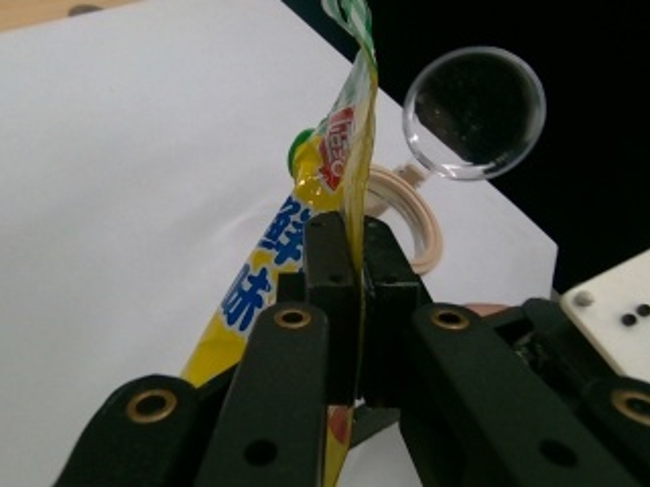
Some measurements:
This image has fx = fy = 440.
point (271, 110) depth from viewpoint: 41.5 cm
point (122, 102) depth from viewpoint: 32.7 cm
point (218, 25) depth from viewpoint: 44.3 cm
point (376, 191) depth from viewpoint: 29.2 cm
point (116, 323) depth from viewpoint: 24.1 cm
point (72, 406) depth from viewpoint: 20.9 cm
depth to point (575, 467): 4.8 cm
